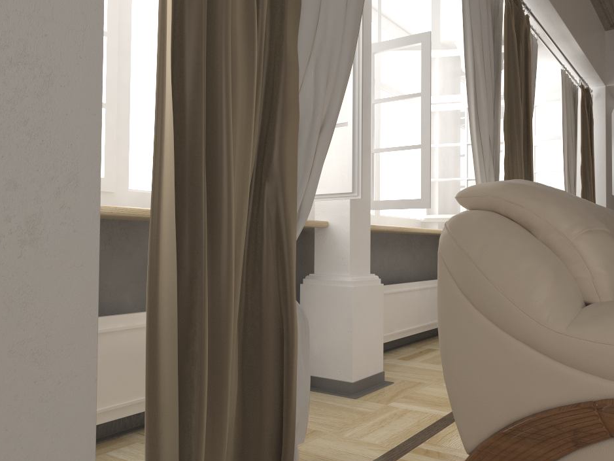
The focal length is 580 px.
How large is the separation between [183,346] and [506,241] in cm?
91

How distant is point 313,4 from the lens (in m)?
1.83

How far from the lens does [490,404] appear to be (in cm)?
156

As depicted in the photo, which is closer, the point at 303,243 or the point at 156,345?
the point at 156,345

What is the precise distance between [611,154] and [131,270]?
5.55m

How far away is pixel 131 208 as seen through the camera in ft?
6.06

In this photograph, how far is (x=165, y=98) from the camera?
1294 mm

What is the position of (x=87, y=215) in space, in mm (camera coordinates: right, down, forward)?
(-370, -25, 975)

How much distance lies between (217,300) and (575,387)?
908 mm

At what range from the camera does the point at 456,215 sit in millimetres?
1727

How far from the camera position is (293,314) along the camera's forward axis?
159cm

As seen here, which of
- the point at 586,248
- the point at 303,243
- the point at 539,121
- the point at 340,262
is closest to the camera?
the point at 586,248

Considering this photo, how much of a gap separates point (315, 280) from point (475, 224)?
123 cm

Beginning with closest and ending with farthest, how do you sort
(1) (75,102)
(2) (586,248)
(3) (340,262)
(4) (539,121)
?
(1) (75,102) < (2) (586,248) < (3) (340,262) < (4) (539,121)

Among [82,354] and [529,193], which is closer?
[82,354]

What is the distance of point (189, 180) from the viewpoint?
1.32m

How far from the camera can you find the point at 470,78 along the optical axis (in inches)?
121

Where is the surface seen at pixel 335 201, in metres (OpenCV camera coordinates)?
(0.14, -0.14, 2.78)

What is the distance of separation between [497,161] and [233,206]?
2535 millimetres

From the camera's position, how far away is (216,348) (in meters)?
1.34

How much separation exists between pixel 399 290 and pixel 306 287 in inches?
42.9

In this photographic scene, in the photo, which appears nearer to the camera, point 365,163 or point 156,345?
point 156,345

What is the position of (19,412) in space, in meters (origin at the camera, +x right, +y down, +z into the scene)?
(-0.44, 0.28, 0.88)
